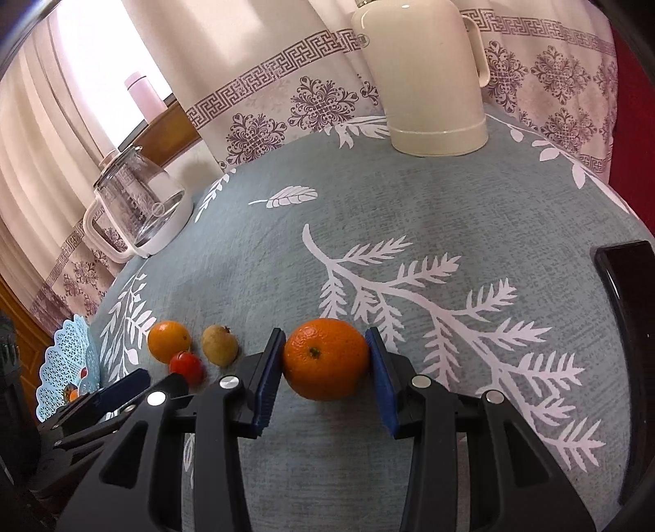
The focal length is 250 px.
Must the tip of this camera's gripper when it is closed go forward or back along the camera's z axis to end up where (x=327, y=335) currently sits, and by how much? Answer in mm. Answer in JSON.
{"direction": "back", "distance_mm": 27}

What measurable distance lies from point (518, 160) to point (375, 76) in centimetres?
17.2

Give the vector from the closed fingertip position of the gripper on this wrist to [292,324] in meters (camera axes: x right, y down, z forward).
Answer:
(-0.023, -0.001, 0.032)

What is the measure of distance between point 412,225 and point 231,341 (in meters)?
0.150

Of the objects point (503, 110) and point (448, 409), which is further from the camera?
point (503, 110)

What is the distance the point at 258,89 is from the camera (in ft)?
1.274

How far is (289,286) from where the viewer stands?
7.28 inches

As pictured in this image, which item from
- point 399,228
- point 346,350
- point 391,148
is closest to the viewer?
point 346,350

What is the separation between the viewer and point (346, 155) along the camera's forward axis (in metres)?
0.299

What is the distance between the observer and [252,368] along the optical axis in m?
0.088

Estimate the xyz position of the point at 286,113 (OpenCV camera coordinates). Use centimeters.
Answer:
(-7.7, -31.0, 42.5)

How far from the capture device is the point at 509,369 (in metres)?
0.089

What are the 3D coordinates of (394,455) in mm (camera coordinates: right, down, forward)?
(31, 83, 88)

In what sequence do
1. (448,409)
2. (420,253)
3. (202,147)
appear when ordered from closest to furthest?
1. (448,409)
2. (420,253)
3. (202,147)

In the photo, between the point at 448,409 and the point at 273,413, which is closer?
the point at 448,409

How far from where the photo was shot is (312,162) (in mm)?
318

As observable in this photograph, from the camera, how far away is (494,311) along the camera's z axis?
11.2cm

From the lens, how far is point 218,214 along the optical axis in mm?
334

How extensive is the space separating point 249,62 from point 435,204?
17.56 inches

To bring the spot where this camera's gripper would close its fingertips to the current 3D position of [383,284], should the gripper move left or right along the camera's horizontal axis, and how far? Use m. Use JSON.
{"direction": "right", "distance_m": 0.034}

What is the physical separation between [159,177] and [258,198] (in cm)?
22.6

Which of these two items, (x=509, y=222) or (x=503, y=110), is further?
(x=503, y=110)

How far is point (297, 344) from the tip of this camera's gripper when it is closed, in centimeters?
2.9

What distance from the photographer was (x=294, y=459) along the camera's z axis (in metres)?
0.102

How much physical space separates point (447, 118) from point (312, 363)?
0.246m

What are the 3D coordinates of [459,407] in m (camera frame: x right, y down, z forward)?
(0.045, 0.046, 0.066)

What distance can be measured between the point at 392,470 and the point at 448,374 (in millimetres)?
53
